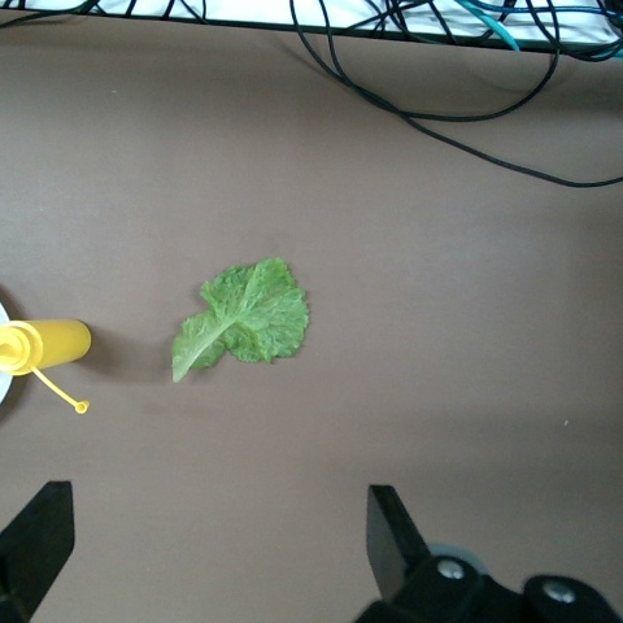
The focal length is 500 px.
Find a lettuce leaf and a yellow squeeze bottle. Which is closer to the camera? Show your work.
Lettuce leaf: pixel (256, 318), depth ≈ 55.5 cm
Yellow squeeze bottle: pixel (22, 347), depth ≈ 42.1 cm
Comparison: 42.1 < 55.5
Answer: yellow squeeze bottle
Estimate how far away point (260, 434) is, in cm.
57.7
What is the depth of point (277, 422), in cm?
57.7
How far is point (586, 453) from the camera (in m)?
0.58
